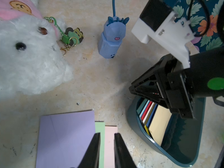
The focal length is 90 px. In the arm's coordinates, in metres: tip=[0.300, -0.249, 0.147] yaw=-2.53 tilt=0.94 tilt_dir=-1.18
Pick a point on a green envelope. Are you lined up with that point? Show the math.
Green envelope: pixel (99, 128)
Where the gripper would land if lowered vertically: (92, 134)
Gap right in the image ≈ 0.015 m
Gap up in the image ≈ 0.011 m
Image right, in the arm's axes = (cos(yaw), sin(yaw)) = (cos(-2.53), sin(-2.53)) = (-0.819, -0.574)
Image up, in the arm's axes = (-sin(yaw), cos(yaw)) = (0.574, -0.819)
Move = gap right × image right + gap up × image up = 0.015 × (-0.819, -0.574) + 0.011 × (0.574, -0.819) = (-0.006, -0.018) m
Goal = tip + move = (0.300, -0.249) + (-0.006, -0.018) = (0.294, -0.267) m
Distance to move = √((-0.006)² + (-0.018)²) = 0.019 m
Lined up (within 0.02 m)? 0.019 < 0.02, so yes
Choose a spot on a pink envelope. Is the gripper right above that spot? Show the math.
Pink envelope: pixel (110, 139)
Where the gripper would land if lowered vertically: (92, 134)
Gap right in the image ≈ 0.043 m
Gap up in the image ≈ -0.010 m
Image right, in the arm's axes = (cos(yaw), sin(yaw)) = (cos(-2.53), sin(-2.53)) = (-0.819, -0.574)
Image up, in the arm's axes = (-sin(yaw), cos(yaw)) = (0.574, -0.819)
Move = gap right × image right + gap up × image up = 0.043 × (-0.819, -0.574) + (-0.010) × (0.574, -0.819) = (-0.041, -0.016) m
Goal = tip + move = (0.300, -0.249) + (-0.041, -0.016) = (0.259, -0.265) m
Distance to move = √((-0.041)² + (-0.016)²) = 0.044 m
Lined up (within 0.02 m)? 0.044 ≥ 0.02, so no
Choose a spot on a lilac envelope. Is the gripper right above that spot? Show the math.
Lilac envelope: pixel (65, 138)
Where the gripper would land if lowered vertically: (92, 134)
Gap right in the image ≈ -0.054 m
Gap up in the image ≈ -0.006 m
Image right, in the arm's axes = (cos(yaw), sin(yaw)) = (cos(-2.53), sin(-2.53)) = (-0.819, -0.574)
Image up, in the arm's axes = (-sin(yaw), cos(yaw)) = (0.574, -0.819)
Move = gap right × image right + gap up × image up = -0.054 × (-0.819, -0.574) + (-0.006) × (0.574, -0.819) = (0.041, 0.036) m
Goal = tip + move = (0.300, -0.249) + (0.041, 0.036) = (0.341, -0.213) m
Distance to move = √(0.041² + 0.036²) = 0.055 m
Lined up (within 0.02 m)? 0.055 ≥ 0.02, so no
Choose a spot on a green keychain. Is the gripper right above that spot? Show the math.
Green keychain: pixel (71, 35)
Where the gripper would land if lowered vertically: (92, 134)
Gap right in the image ≈ -0.077 m
Gap up in the image ≈ 0.233 m
Image right, in the arm's axes = (cos(yaw), sin(yaw)) = (cos(-2.53), sin(-2.53)) = (-0.819, -0.574)
Image up, in the arm's axes = (-sin(yaw), cos(yaw)) = (0.574, -0.819)
Move = gap right × image right + gap up × image up = -0.077 × (-0.819, -0.574) + 0.233 × (0.574, -0.819) = (0.197, -0.147) m
Goal = tip + move = (0.300, -0.249) + (0.197, -0.147) = (0.497, -0.396) m
Distance to move = √(0.197² + (-0.147)²) = 0.246 m
Lined up (within 0.02 m)? 0.246 ≥ 0.02, so no
